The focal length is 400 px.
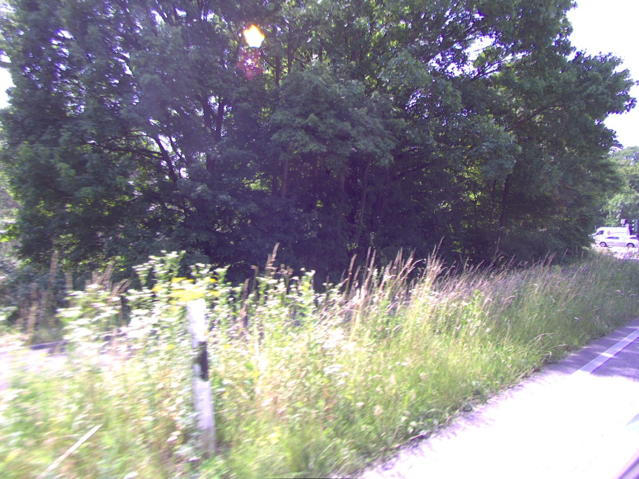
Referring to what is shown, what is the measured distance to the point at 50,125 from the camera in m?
8.86

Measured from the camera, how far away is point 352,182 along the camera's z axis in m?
17.0

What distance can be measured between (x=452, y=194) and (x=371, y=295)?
730 centimetres

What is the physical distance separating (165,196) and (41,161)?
253 cm

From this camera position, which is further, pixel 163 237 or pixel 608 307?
pixel 163 237

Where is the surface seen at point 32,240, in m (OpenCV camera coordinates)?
(-7.03, 0.04, 9.61)

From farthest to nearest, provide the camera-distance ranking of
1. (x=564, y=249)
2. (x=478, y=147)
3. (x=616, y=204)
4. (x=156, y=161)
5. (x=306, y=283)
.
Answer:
(x=616, y=204) > (x=564, y=249) > (x=156, y=161) > (x=306, y=283) > (x=478, y=147)

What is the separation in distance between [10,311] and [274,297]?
5.46 metres

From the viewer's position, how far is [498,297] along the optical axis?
6.62 m

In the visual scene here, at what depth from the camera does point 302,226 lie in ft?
36.5

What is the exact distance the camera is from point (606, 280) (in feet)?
27.8

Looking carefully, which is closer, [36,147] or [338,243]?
[36,147]

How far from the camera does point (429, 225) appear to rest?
18579mm

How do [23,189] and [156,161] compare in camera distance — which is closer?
[23,189]

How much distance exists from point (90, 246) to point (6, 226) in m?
1.89

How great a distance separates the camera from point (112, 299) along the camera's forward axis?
8.38 metres

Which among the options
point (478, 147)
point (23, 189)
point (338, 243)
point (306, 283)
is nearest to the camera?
point (23, 189)

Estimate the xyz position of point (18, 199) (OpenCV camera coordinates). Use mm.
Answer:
(-8172, -1042, 10631)

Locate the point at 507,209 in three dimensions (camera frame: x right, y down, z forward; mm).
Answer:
(9185, -1396, 19575)

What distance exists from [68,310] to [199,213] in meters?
3.72

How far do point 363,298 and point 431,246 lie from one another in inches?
286

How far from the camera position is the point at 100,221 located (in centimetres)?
971

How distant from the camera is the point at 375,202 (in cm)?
1680
